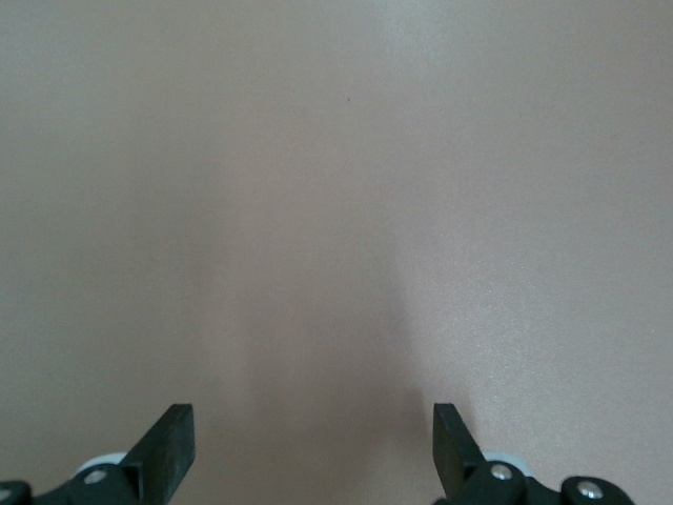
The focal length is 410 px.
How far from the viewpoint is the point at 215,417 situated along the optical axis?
19.0 cm

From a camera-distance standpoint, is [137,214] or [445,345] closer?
[445,345]

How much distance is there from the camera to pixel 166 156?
0.745ft

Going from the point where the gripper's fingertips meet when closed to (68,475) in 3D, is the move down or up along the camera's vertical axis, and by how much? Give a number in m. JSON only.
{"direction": "down", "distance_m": 0.040}

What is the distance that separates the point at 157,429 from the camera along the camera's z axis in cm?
12.9

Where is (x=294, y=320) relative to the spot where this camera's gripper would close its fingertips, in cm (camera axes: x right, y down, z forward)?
(-1.1, -3.2, 3.3)

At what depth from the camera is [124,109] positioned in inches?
9.36

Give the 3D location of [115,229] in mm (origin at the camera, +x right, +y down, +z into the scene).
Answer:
(-122, -15, 219)

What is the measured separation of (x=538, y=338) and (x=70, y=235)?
24.5 centimetres

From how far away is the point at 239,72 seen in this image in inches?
9.26

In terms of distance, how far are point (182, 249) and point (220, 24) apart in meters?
0.14

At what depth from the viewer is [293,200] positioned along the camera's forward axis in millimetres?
212

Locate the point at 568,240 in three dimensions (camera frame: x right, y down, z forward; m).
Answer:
(0.108, -0.008, 0.192)

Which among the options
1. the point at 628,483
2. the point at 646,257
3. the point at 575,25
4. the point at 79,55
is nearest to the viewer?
the point at 628,483

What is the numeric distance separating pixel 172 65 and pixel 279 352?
7.13 inches

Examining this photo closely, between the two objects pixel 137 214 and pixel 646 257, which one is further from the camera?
pixel 137 214

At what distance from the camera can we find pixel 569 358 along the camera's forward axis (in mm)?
179

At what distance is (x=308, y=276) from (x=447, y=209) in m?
0.08

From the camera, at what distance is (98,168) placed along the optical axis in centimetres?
23.0

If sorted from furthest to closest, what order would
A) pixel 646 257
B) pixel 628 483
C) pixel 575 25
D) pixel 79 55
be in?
pixel 79 55, pixel 575 25, pixel 646 257, pixel 628 483

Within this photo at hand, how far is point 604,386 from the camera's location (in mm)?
175

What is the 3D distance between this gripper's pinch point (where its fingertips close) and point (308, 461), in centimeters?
3.4

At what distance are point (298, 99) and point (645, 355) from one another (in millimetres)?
210

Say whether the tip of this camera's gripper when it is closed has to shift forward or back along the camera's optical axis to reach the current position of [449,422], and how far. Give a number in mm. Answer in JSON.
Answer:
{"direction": "back", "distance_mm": 32}

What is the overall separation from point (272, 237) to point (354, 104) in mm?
85

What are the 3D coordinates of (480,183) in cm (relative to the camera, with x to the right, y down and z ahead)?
(7.0, -3.7, 20.4)

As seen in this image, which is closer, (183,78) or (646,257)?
(646,257)
